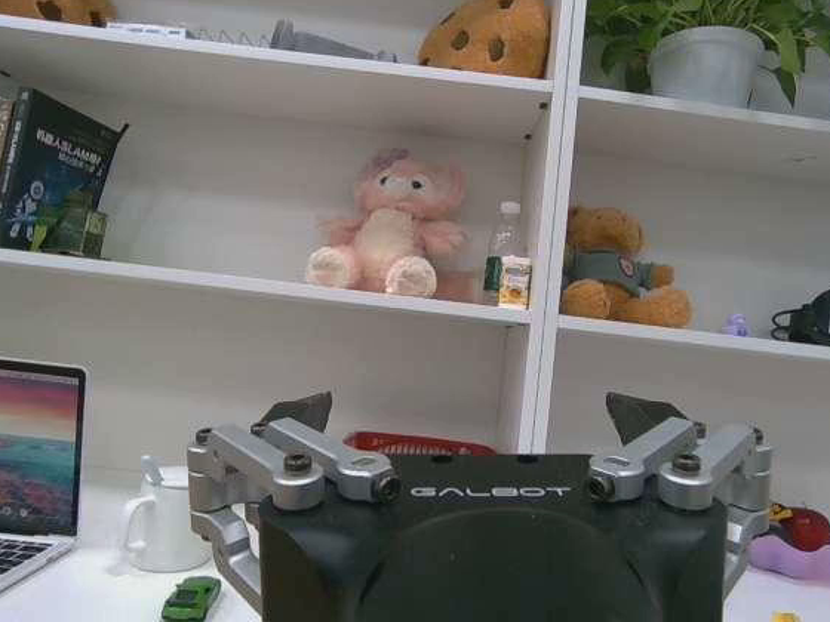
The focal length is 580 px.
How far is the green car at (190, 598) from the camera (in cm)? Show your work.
True size ~ 4.6 cm
Edge pixels: (166, 598), (217, 598)
Size in the image = 217 - 166 = 51 px
Depth = focal length * true size / size in the image = 580 * 4.6 / 51 = 52.3 cm
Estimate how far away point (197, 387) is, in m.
1.02
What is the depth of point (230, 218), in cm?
106.1
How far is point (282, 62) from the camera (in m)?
0.86
